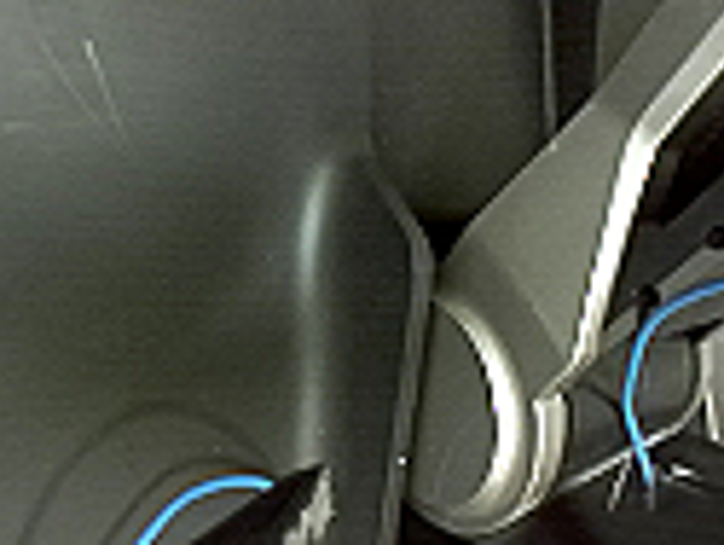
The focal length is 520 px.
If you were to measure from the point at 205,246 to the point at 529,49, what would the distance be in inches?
10.89

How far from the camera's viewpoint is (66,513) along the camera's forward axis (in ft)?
0.627

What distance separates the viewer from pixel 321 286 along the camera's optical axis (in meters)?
0.240

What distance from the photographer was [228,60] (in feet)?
0.691

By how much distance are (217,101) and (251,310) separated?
0.282ft

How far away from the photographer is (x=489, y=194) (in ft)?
1.145

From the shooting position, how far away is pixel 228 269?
21.9 cm

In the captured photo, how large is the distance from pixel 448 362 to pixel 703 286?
102 mm

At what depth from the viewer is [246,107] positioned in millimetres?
216

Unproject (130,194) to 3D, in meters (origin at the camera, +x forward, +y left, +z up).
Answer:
(0.195, 0.085, 0.029)

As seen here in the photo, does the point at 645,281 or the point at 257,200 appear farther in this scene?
the point at 257,200

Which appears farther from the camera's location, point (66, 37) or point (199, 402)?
point (199, 402)

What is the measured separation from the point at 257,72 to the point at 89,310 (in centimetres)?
11.4

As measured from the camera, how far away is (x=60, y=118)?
0.181 m

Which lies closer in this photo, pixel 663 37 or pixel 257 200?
pixel 663 37

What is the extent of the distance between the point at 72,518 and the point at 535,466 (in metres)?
0.176

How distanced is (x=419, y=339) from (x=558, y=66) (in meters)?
0.256

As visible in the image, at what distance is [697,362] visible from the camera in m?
0.278

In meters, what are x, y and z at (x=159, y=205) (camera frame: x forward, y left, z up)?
(0.201, 0.076, 0.025)

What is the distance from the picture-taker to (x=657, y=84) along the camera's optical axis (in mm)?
178

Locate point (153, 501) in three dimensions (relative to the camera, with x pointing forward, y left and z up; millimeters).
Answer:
(209, 83, -92)
